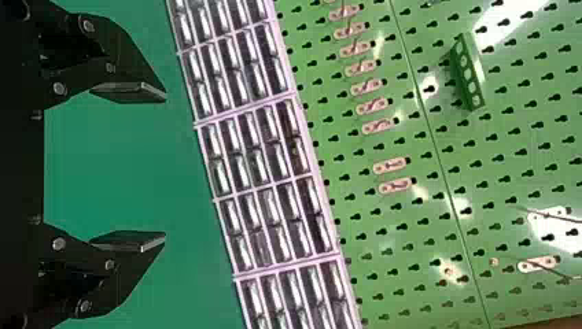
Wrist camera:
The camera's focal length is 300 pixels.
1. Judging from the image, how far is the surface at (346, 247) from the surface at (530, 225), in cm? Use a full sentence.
A straight line from the surface at (346, 247) to the surface at (530, 225) would be 41.4 centimetres long.
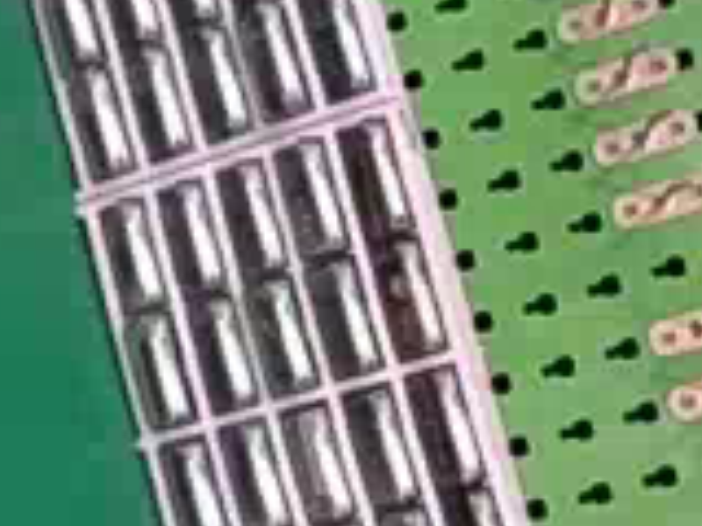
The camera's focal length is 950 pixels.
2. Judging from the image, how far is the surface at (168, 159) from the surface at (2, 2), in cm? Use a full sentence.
A straight line from the surface at (168, 159) to the surface at (2, 2) would be 14.7 centimetres long.
